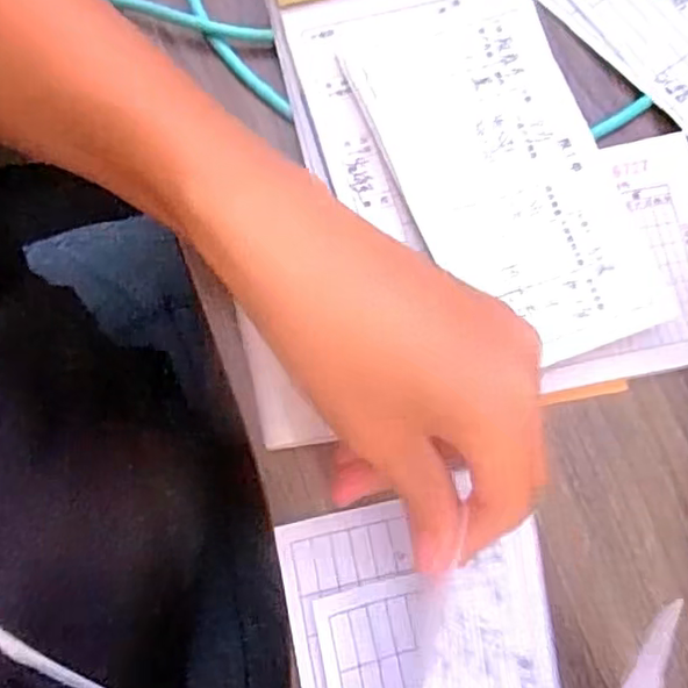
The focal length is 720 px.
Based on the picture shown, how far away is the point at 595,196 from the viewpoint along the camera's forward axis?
0.28 m

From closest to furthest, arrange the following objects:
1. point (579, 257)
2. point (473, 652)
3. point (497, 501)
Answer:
point (497, 501)
point (473, 652)
point (579, 257)

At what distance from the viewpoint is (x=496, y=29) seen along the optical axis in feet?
0.96

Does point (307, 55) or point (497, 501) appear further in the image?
point (307, 55)

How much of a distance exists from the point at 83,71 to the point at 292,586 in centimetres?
18.7

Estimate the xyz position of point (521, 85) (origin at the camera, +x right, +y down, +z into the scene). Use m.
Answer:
(0.073, -0.106, 0.291)

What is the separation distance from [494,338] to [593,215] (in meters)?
0.12

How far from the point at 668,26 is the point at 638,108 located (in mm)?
42

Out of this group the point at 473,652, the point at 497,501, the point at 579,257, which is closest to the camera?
the point at 497,501

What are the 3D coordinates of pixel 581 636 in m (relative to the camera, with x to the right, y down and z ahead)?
(0.087, 0.106, 0.258)

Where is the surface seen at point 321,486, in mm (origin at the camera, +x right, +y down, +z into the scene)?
(-8, 53, 270)

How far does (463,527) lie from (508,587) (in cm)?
6.1

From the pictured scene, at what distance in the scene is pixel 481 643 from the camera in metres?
0.25

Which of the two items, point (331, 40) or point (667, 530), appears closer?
point (667, 530)

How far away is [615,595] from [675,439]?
63 mm

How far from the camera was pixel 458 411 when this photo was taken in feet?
0.60

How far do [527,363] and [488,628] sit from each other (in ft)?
0.37

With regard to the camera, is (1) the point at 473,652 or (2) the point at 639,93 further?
(2) the point at 639,93

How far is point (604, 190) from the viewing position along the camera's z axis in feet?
0.93

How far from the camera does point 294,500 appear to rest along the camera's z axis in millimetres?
266

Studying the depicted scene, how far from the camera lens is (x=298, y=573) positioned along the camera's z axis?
259mm

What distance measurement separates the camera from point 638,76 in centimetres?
30.0

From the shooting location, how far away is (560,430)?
0.894 ft
